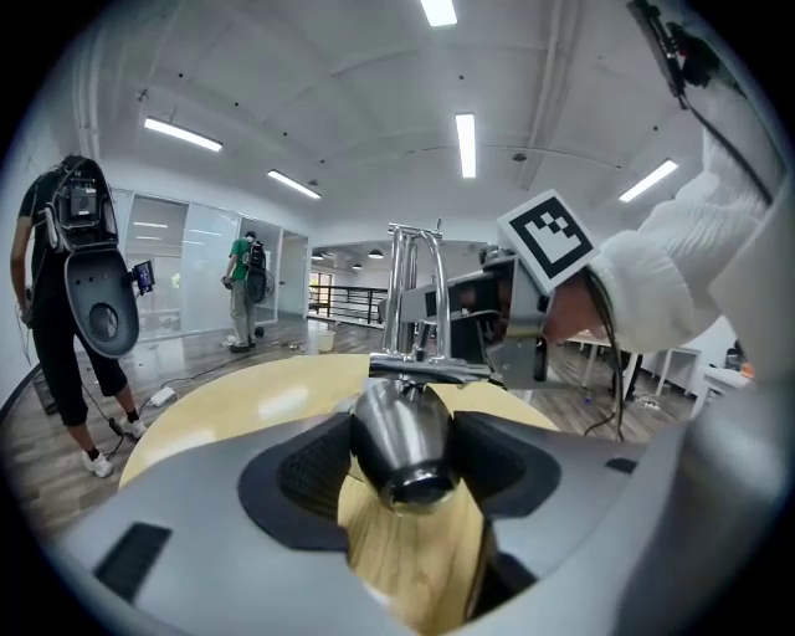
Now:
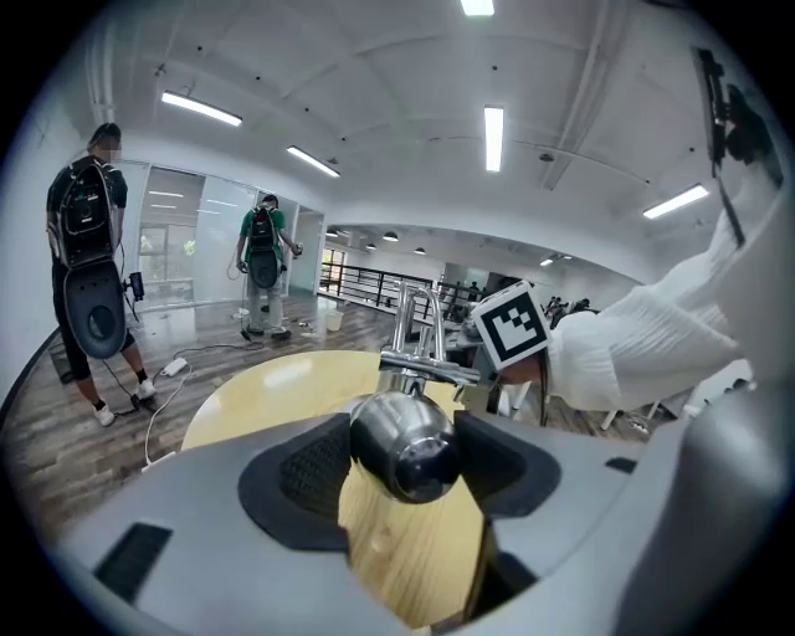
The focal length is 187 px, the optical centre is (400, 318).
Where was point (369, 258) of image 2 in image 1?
[356, 278]
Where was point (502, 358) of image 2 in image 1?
[549, 274]
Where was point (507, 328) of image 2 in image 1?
[545, 235]
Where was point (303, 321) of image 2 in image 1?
[294, 344]
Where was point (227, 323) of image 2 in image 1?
[216, 351]
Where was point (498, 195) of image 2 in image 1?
[477, 201]
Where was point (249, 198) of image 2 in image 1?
[232, 225]
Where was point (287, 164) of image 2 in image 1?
[268, 189]
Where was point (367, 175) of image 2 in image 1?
[347, 195]
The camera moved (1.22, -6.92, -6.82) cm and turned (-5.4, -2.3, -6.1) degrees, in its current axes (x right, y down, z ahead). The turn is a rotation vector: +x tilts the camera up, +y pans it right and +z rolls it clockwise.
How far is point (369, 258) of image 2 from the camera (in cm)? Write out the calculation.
In image 1: (356, 278)
Lens distortion: small
Corrected for the turn = (356, 278) rotated by (5.4, 2.3, 6.1) degrees = (368, 255)
Parallax in y = 255 - 258 = -3 px, too small to triangulate
Depth by eye ~ 580.0 cm
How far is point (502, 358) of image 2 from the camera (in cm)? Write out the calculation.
In image 1: (549, 274)
Lens distortion: too large to triangulate
Depth by eye ~ 17.3 cm
